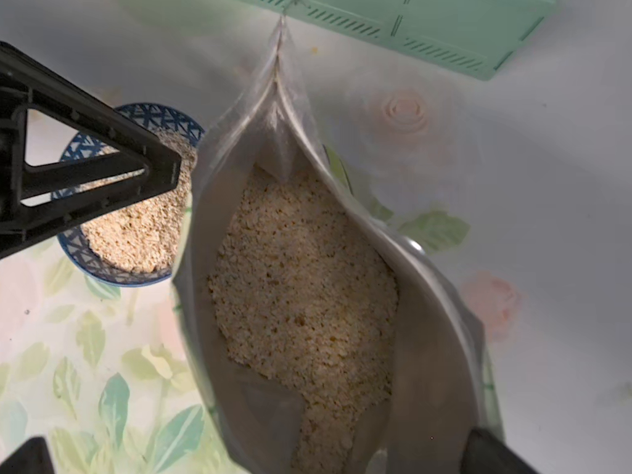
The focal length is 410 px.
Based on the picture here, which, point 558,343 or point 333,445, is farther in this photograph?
point 558,343

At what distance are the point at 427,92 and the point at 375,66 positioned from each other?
4.7cm

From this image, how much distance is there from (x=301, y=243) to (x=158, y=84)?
178 mm

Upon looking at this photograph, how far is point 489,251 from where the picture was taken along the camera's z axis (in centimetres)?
34.3

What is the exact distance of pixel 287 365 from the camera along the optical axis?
0.30 metres

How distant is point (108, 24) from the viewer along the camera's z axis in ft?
1.10

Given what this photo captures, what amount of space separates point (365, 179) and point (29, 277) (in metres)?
0.28

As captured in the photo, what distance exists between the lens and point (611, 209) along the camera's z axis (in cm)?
35.7

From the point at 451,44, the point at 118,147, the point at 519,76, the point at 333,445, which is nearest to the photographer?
the point at 118,147

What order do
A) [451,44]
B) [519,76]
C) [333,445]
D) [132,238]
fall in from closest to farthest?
[132,238] < [333,445] < [451,44] < [519,76]

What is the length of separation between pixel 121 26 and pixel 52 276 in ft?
0.69

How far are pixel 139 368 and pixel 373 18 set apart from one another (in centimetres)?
31.0

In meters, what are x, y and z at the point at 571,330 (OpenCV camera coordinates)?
(0.180, 0.061, 0.341)

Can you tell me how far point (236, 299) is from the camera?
0.30m

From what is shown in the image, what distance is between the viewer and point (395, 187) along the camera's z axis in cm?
34.3

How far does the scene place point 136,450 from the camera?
0.969ft

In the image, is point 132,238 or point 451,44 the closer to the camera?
point 132,238

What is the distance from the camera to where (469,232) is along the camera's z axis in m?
0.34

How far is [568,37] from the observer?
1.227 feet

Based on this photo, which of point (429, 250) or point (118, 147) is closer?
point (118, 147)

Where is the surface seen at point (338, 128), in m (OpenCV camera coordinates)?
(0.016, -0.084, 0.345)

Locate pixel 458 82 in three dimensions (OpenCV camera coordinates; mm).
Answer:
(113, -119, 359)

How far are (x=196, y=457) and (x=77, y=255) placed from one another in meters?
0.16
